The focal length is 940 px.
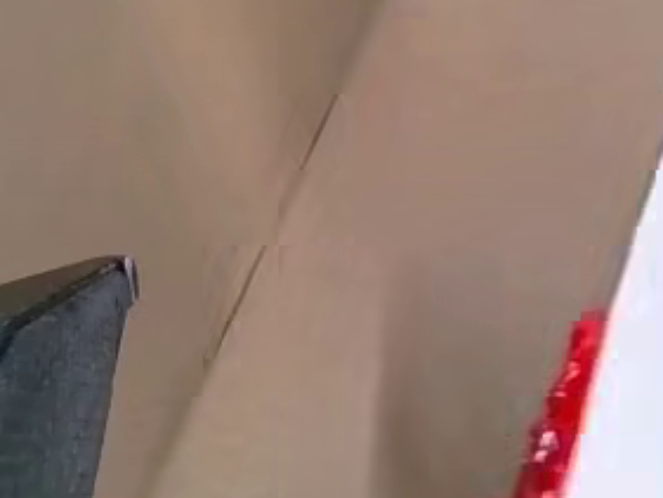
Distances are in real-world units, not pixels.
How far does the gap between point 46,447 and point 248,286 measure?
91mm

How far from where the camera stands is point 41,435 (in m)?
0.080

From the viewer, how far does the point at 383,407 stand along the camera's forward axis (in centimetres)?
13.4

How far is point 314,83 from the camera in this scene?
0.621 feet

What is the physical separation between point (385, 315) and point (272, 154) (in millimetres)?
51

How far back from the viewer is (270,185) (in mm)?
180

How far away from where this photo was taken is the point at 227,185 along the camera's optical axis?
0.179 meters

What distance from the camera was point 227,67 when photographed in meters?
0.185

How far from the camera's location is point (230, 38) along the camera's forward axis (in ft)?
0.613

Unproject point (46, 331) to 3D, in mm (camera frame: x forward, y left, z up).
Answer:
(81, 24, -7)

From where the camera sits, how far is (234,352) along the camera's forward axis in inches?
6.40

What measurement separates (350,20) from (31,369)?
0.133 m

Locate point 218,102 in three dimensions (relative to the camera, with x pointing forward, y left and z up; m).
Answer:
(0.183, 0.022, 0.029)

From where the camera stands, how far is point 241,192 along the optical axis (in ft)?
0.587

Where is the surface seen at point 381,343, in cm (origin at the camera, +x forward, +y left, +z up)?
(14.2, -0.8, -1.4)
